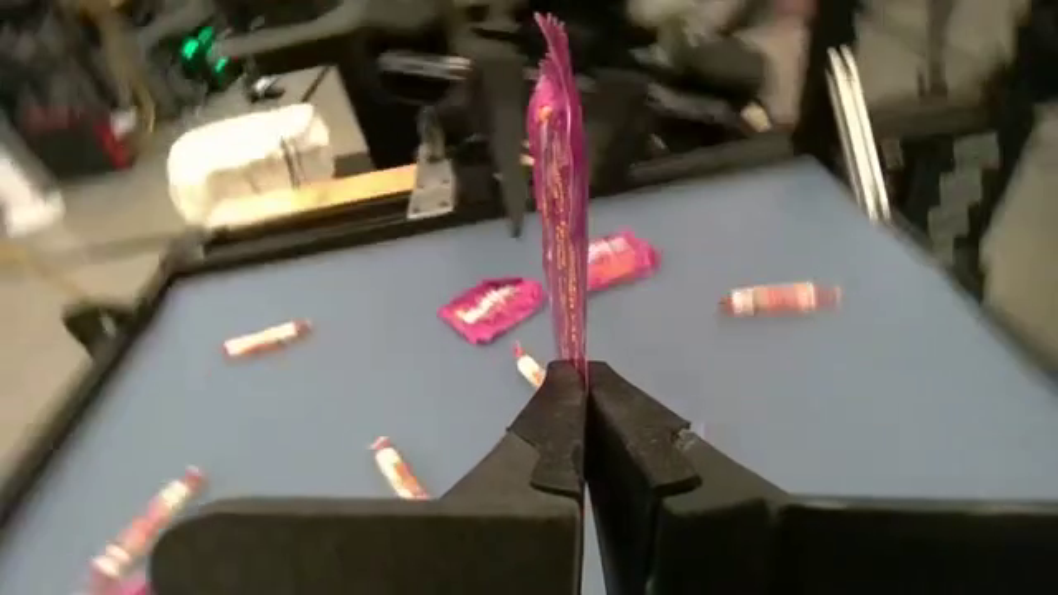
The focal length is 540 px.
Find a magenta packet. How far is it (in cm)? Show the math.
Pixel: (486, 311)
Opposite edges: (456, 329), (533, 281)
Apparent size = √((533 - 456)² + (329 - 281)²) = 91 px
Actual size ≈ 8.3 cm
Depth = focal length · actual size / apparent size = 540 · 8.3 / 91 = 49.3 cm
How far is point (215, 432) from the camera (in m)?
0.425
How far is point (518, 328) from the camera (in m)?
0.454
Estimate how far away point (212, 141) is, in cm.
162.5
